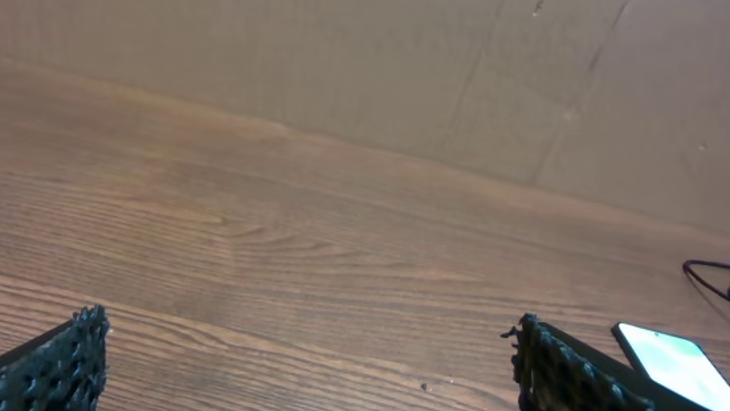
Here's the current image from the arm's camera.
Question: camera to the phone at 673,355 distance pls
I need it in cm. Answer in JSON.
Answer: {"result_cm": 35.7}

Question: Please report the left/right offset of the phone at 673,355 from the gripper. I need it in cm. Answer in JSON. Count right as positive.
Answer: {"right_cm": 30.0}

